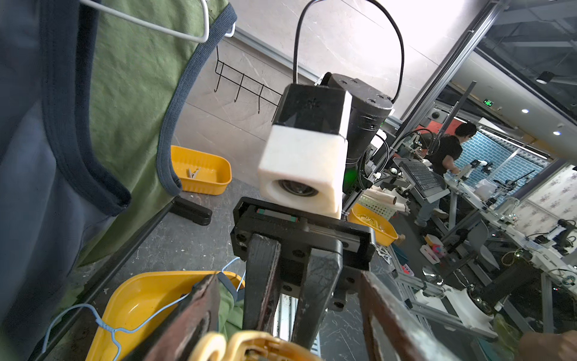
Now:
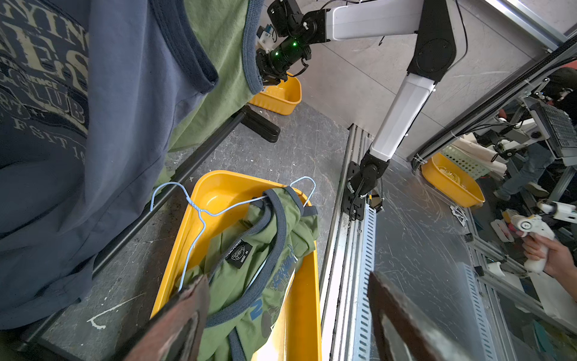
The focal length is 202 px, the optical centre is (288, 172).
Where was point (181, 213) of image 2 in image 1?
[89, 340]
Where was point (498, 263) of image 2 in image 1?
[421, 291]
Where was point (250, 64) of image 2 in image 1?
[165, 176]
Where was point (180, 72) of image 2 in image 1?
[88, 205]
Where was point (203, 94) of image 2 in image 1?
[114, 216]
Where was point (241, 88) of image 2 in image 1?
[159, 195]
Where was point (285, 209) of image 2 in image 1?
[218, 299]
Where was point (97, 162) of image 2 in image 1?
out of view
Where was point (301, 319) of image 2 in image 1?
out of view
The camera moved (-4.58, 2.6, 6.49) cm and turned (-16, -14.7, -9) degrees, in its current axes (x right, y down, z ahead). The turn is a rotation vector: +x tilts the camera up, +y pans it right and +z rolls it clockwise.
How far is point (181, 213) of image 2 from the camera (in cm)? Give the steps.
In image 1: (89, 340)
Lens distortion: small, but non-square pixels can throw off triangulation
Depth ≈ 40.4 cm
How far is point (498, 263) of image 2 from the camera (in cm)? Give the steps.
In image 1: (421, 291)
Lens distortion: small, but non-square pixels can throw off triangulation
Depth ≈ 69.0 cm
